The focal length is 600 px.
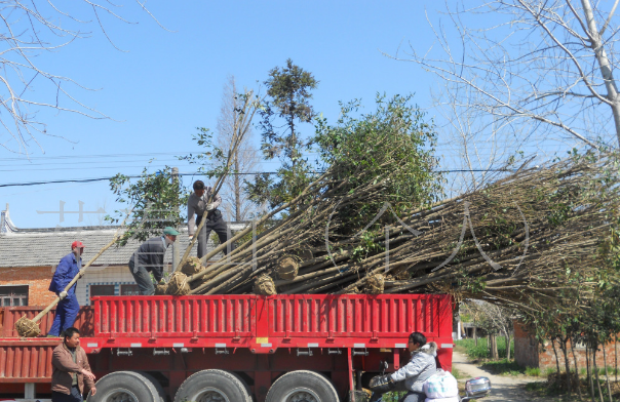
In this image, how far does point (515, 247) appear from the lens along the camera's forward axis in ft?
27.2

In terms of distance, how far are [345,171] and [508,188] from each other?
93.6 inches

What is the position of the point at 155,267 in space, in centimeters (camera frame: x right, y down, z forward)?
(-255, 109, 988)

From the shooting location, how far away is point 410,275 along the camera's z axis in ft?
28.9

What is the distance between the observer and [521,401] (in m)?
15.0

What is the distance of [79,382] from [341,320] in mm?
3489

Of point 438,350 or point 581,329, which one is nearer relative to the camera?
point 438,350

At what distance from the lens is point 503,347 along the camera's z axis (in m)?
31.3

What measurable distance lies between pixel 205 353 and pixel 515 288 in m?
4.54

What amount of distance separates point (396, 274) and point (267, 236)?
2.09 metres

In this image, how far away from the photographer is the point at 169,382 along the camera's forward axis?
8844 millimetres

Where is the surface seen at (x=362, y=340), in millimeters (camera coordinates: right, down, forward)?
(735, 1949, 8312)

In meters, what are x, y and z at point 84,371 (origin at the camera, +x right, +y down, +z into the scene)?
(-2.74, 2.08, 7.27)

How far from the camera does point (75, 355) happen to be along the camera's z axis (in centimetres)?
748

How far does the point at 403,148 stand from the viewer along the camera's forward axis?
30.1 ft

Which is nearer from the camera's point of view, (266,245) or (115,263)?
(266,245)

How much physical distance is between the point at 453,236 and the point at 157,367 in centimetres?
476

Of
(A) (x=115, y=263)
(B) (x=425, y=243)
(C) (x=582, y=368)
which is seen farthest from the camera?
(A) (x=115, y=263)

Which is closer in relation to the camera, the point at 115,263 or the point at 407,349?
the point at 407,349

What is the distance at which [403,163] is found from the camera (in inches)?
363

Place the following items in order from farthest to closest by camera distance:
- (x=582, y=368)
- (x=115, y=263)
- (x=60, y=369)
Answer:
1. (x=115, y=263)
2. (x=582, y=368)
3. (x=60, y=369)

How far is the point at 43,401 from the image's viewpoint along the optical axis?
8844mm

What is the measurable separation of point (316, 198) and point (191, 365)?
10.3ft
